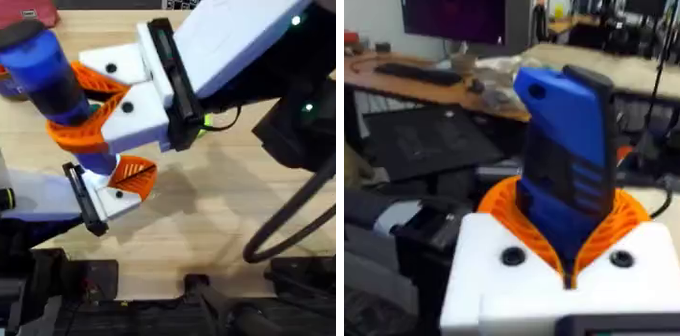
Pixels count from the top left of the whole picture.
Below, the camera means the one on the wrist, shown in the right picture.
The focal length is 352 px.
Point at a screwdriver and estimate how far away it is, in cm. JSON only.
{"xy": [565, 182], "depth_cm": 15.5}
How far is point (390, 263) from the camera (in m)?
0.37
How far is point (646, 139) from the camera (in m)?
1.22
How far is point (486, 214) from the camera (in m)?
0.16
